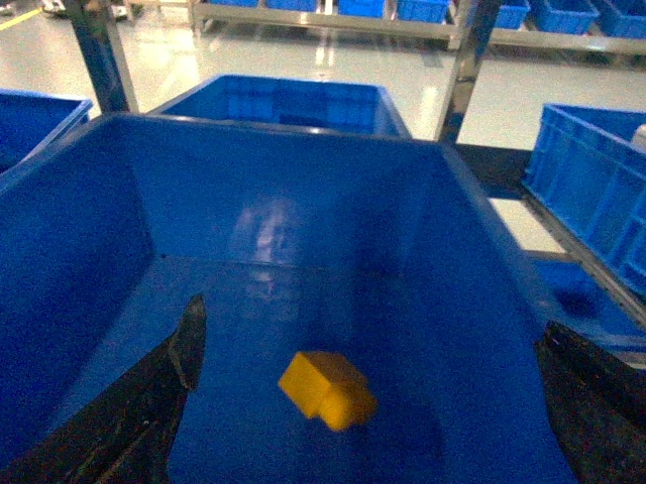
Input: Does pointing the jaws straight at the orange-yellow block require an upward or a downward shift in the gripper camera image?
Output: Down
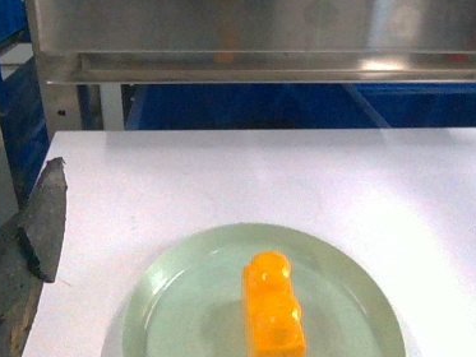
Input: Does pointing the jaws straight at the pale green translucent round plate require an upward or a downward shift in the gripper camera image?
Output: Down
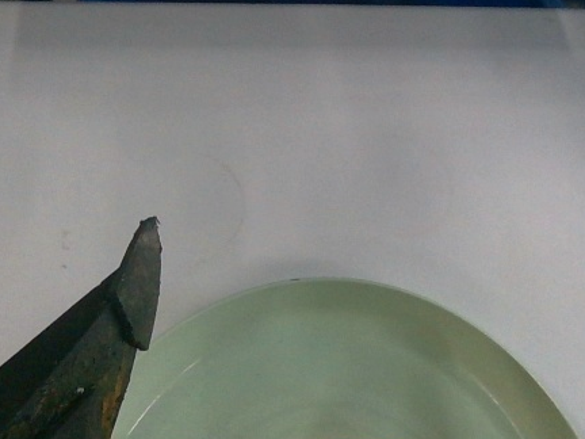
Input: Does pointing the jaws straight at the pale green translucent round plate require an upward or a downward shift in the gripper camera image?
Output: Down
